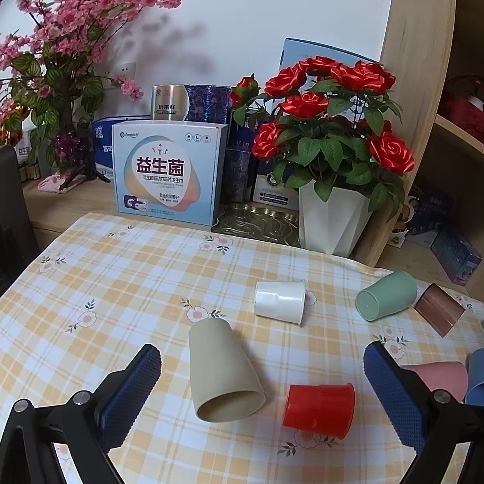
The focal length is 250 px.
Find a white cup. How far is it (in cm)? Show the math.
Pixel: (279, 300)
Edge pixels: (255, 298), (304, 303)
Apparent size = √((304 − 255)² + (303 − 298)²) = 49 px
Real size ≈ 6.5 cm
Distance from the camera = focal length × real size ÷ apparent size = 250 × 6.5 ÷ 49 = 33.2 cm
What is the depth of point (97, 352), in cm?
26.0
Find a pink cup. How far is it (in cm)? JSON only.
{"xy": [447, 376], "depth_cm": 24.1}
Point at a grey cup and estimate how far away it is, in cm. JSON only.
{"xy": [227, 389], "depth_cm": 19.9}
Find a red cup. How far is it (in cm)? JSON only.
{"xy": [322, 409], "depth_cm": 21.2}
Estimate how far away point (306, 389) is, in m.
0.23
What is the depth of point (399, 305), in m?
0.38
